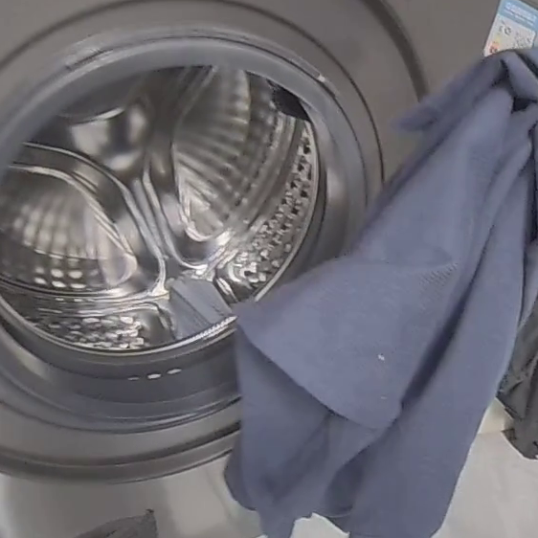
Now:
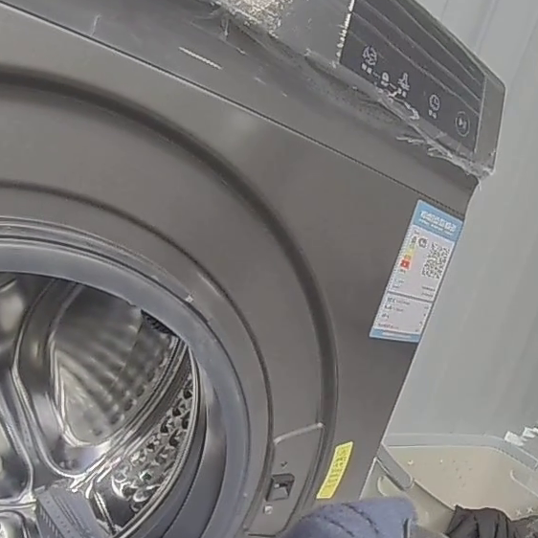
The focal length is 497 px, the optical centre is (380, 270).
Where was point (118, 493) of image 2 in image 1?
[238, 277]
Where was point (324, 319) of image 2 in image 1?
[425, 97]
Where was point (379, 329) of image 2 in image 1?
hidden
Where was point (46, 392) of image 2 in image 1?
[171, 194]
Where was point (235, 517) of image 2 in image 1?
hidden
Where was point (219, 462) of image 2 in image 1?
[342, 220]
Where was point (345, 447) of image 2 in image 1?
hidden
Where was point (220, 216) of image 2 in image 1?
[342, 10]
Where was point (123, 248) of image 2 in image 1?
[268, 39]
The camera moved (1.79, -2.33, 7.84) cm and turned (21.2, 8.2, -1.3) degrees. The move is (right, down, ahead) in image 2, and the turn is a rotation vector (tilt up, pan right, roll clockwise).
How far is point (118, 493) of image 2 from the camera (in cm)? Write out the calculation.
Same point in image 1: (238, 277)
Lens distortion: too large to triangulate
Estimated depth ≈ 51.3 cm
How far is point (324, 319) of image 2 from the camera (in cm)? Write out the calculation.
Same point in image 1: (425, 97)
Lens distortion: too large to triangulate
Estimated depth ≈ 33.9 cm
